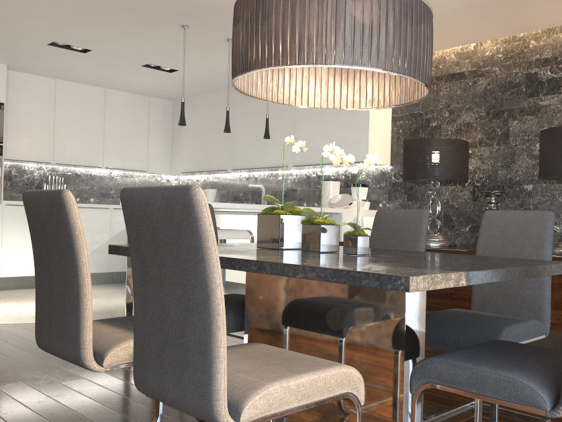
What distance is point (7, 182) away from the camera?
7.54 m

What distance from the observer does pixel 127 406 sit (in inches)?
112

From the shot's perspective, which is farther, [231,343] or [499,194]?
[499,194]

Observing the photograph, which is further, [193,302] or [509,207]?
[509,207]

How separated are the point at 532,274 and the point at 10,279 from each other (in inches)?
254

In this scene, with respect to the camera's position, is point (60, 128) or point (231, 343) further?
point (60, 128)

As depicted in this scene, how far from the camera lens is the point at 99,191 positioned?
27.1 feet

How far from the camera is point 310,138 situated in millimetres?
6439

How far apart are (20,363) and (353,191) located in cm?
350

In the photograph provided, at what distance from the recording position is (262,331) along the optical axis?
2.57m

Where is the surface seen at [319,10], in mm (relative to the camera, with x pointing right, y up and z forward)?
(131, 677, 2004)

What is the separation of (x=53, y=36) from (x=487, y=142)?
13.4 ft

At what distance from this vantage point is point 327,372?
5.20 feet

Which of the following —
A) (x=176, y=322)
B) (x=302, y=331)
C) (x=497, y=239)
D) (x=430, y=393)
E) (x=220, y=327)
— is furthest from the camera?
(x=430, y=393)

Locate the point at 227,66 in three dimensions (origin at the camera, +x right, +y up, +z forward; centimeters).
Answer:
(-56, 155, 648)

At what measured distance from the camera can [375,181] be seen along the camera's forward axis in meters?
6.15

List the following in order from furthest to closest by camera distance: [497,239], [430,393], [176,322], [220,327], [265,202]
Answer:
1. [265,202]
2. [430,393]
3. [497,239]
4. [176,322]
5. [220,327]

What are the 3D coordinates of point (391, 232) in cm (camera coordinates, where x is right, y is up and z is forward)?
(62, -12, 324)

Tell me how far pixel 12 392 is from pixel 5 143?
4.81 m

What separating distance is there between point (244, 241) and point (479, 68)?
310cm

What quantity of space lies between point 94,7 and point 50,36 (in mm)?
1104

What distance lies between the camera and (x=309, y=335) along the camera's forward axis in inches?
92.3

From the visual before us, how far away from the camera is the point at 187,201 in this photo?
4.49ft
